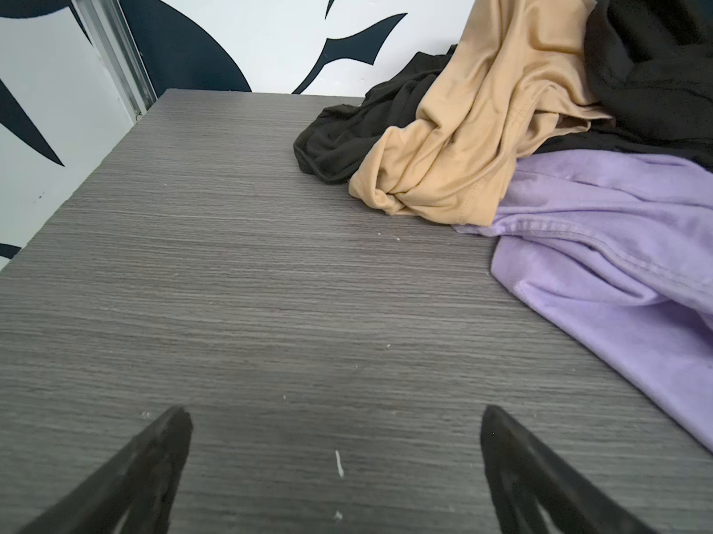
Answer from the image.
Distance from the claw tips to the black garment near 333,145 is estimated at twenty-four centimetres.
Measured left/right from the fingertips, the tan garment near 508,97 sits thirteen centimetres right.
The forward offset of the cloth near 621,252 from the gripper's fingertips along the tool axis is nine centimetres.
Relative to the gripper, the cloth near 621,252 is on the right.
For the fingertips to be even with the tan garment near 508,97, the arm must advance seventeen centimetres.
In the wrist view, the vertical jog that puts the tool tip in line with the tan garment near 508,97 is nine centimetres up.
The vertical component of the cloth near 621,252's offset from the gripper axis, in the wrist image, is one centimetre up.
